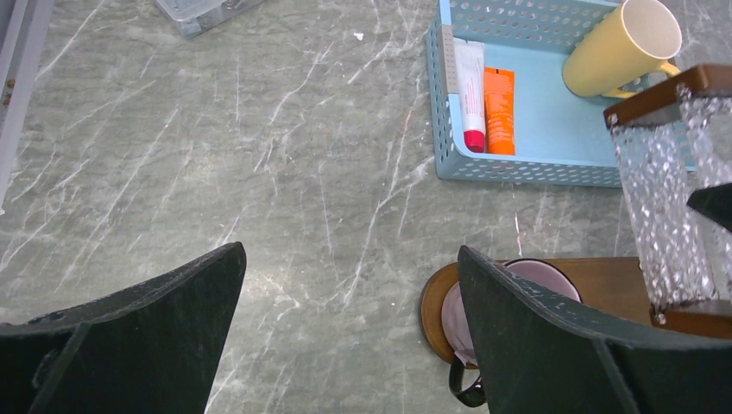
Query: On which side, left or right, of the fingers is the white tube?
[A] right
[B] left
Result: A
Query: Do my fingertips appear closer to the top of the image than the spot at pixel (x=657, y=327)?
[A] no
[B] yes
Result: B
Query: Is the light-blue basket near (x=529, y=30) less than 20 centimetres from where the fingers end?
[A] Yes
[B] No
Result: B
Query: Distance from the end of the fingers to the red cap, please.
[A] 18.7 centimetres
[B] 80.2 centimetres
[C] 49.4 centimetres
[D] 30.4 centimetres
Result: D
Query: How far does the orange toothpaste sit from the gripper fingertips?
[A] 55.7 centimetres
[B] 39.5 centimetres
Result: B
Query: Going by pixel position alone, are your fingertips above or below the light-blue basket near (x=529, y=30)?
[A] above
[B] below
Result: B
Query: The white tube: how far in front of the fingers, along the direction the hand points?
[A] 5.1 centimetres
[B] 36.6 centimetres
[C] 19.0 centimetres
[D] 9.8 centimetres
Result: B
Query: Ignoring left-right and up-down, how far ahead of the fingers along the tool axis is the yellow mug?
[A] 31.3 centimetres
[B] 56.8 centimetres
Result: A
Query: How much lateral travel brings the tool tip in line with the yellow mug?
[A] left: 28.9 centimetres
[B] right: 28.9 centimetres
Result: B
